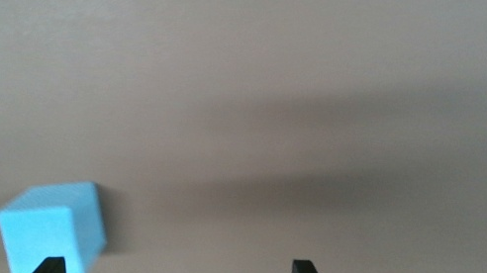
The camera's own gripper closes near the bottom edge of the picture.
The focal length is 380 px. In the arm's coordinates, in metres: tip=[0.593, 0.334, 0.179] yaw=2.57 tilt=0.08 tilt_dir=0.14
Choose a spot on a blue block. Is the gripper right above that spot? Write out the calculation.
Blue block: at (53, 220)
Spot straight below the gripper: (205, 161)
Gap right in the image: about -0.115 m
Gap up in the image: about -0.031 m
Image right, in the arm's axes = (cos(yaw), sin(yaw)) = (cos(2.57), sin(2.57)) = (-0.841, 0.541)
Image up, in the arm's axes = (-sin(yaw), cos(yaw)) = (-0.541, -0.841)
Move = gap right * image right + gap up * image up = -0.115 * (-0.841, 0.541) + (-0.031) * (-0.541, -0.841) = (0.113, -0.036) m
Goal = tip + move = (0.593, 0.334) + (0.113, -0.036) = (0.706, 0.298) m
Length of the move = sqrt(0.113^2 + (-0.036)^2) = 0.119 m
Lined up (within 0.02 m)? 0.119 >= 0.02, so no
